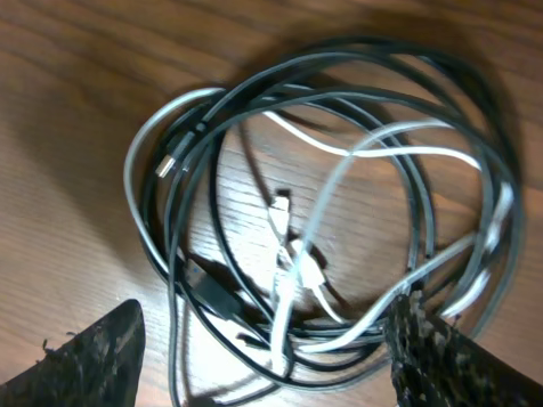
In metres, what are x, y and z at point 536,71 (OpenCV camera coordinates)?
(0.113, -0.056, 0.160)

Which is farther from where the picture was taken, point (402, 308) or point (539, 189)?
point (539, 189)

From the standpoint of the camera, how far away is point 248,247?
0.676ft

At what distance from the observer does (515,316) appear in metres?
0.198

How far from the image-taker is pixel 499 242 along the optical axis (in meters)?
0.186

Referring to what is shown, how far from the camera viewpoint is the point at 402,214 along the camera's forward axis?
0.618ft

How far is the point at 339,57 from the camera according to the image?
16.7 centimetres

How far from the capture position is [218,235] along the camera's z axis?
0.203 meters

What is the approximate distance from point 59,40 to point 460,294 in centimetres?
24.6

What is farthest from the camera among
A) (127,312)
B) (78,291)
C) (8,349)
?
(8,349)

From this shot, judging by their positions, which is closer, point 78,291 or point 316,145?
point 316,145

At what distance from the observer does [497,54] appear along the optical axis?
0.525 feet

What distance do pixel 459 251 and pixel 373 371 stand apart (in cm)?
8.8

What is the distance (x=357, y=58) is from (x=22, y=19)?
168 millimetres

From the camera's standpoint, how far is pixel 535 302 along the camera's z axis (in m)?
0.194

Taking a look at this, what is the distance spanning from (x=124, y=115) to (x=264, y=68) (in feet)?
0.256

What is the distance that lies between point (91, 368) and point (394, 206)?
156 millimetres

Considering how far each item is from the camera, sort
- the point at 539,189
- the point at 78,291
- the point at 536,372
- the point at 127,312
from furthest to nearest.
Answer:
the point at 78,291, the point at 536,372, the point at 539,189, the point at 127,312

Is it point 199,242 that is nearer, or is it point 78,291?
point 199,242

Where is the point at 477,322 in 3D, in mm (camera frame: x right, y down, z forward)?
(111, 64, 202)

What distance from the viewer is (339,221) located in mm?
194

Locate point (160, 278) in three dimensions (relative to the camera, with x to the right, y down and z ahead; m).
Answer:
(-0.067, 0.045, 0.221)
